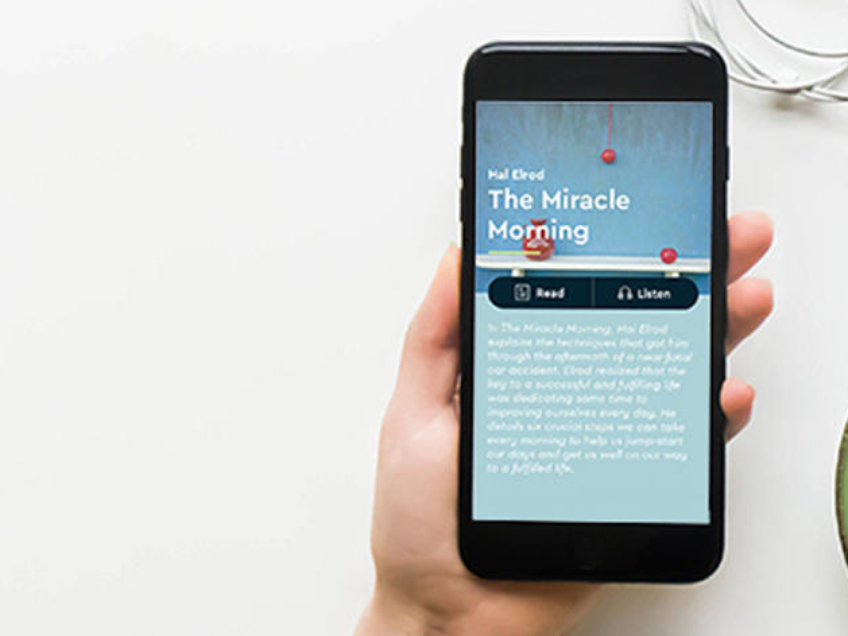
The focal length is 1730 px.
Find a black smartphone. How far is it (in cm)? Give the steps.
Location: (592, 310)
Edge pixels: (592, 577), (596, 43)
Size in the image = √((596 − 592)² + (577 − 43)²) = 534 px
Actual size ≈ 14.3 cm
Depth = focal length × actual size / size in the image = 1730 × 14.3 / 534 = 46.3 cm
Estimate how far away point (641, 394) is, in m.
0.46
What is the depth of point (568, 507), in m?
0.46
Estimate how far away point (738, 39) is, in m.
0.50
